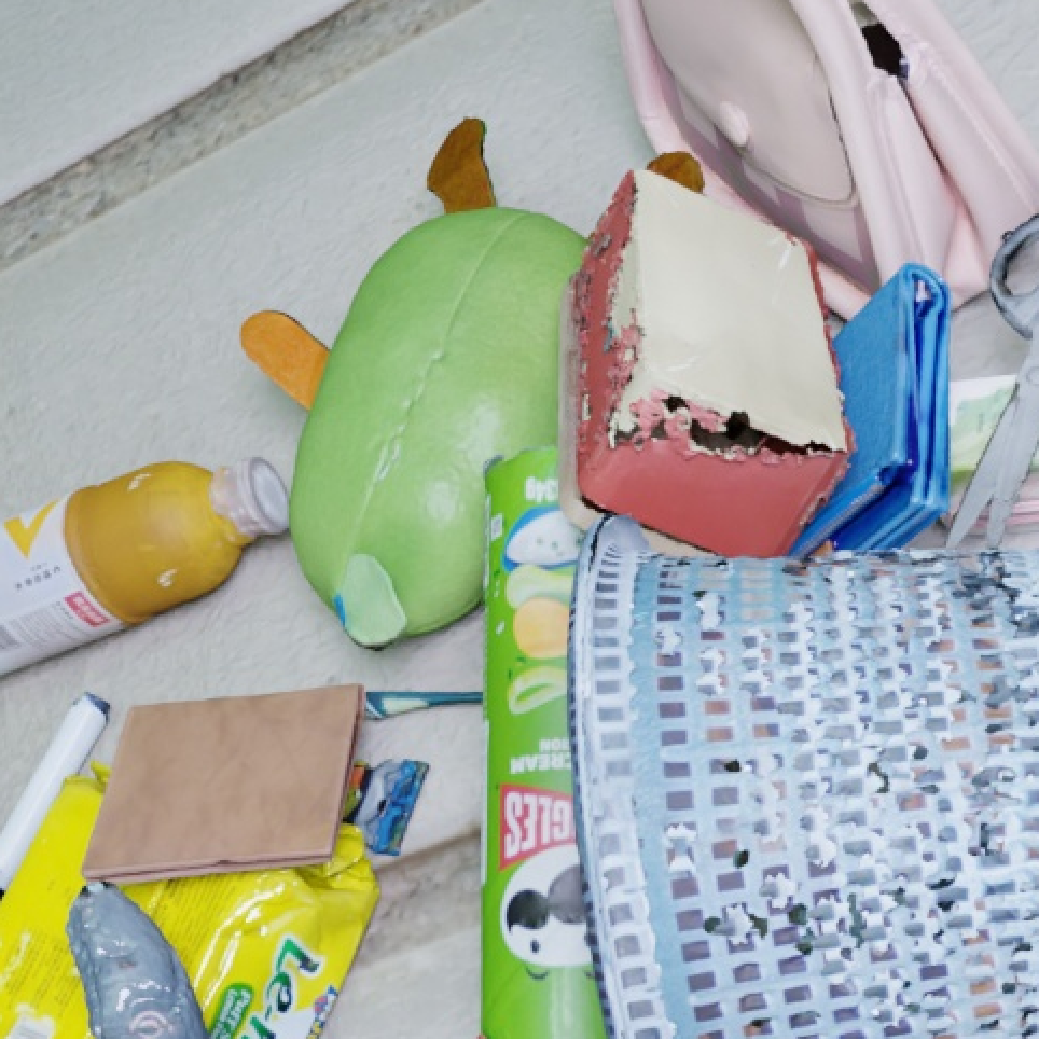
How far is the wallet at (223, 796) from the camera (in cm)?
79.7
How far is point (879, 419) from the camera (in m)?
0.716
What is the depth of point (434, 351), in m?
0.802
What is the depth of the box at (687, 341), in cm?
71.8
